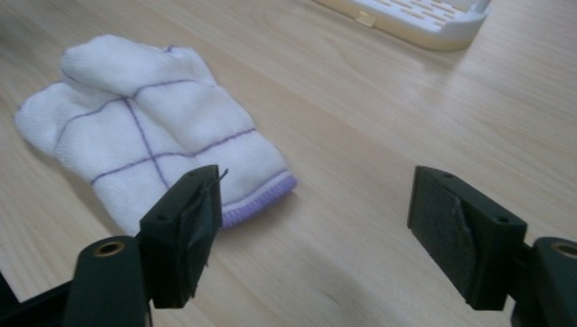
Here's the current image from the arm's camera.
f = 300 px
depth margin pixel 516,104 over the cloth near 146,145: 42 mm
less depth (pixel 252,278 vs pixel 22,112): Pixel 252,278
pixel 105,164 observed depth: 161 mm
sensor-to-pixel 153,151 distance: 167 mm
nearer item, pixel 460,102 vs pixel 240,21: Pixel 460,102
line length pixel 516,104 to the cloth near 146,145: 249 mm
